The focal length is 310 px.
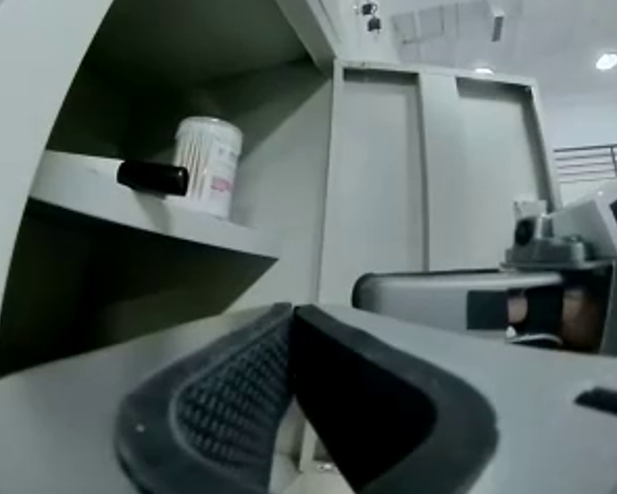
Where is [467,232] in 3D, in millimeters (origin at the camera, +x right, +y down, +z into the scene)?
(159, -9, 300)

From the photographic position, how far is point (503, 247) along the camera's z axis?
0.305 meters

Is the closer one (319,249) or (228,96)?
(319,249)

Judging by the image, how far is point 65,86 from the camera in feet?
0.236

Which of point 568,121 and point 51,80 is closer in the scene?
point 51,80

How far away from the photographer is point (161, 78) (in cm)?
40.8

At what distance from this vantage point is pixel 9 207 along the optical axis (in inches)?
2.56

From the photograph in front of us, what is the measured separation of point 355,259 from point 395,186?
0.279 feet

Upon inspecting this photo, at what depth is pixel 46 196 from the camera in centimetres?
11.9

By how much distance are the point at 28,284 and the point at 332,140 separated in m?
0.471

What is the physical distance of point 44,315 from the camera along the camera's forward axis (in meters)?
0.406

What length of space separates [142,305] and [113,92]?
363mm

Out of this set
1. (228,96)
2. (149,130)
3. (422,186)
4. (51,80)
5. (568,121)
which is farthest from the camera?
(568,121)

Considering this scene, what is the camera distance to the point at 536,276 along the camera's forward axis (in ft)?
0.460

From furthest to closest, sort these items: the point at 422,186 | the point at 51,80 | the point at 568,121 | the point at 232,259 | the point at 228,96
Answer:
the point at 568,121
the point at 228,96
the point at 232,259
the point at 422,186
the point at 51,80

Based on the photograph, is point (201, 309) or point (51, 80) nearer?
point (51, 80)

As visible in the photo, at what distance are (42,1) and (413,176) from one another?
320 millimetres

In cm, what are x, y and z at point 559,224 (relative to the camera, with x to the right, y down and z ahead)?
(15.5, -0.6, 16.9)

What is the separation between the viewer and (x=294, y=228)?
332 mm

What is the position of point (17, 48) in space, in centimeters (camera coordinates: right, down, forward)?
(-8.1, -4.9, 5.5)

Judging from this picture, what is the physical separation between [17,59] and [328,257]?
283 mm

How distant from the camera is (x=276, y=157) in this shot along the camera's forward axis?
35.3cm

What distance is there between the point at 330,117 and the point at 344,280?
177 mm
